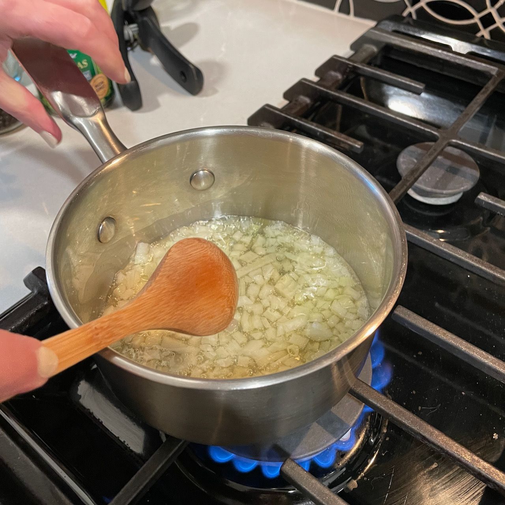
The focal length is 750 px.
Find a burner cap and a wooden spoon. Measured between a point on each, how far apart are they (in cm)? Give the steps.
Burner cap: pixel (440, 174), depth ≈ 49.1 cm
Wooden spoon: pixel (163, 303), depth ≈ 38.3 cm
Gap in the image plane ≈ 18.4 cm
Depth gap = 49.1 − 38.3 = 10.8 cm
Straight-line distance = √(gap in the image plane² + depth gap²) = √(18.4² + 10.8²) = 21.3 cm
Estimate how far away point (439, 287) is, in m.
0.455
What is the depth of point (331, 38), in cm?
62.3
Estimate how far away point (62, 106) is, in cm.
41.7
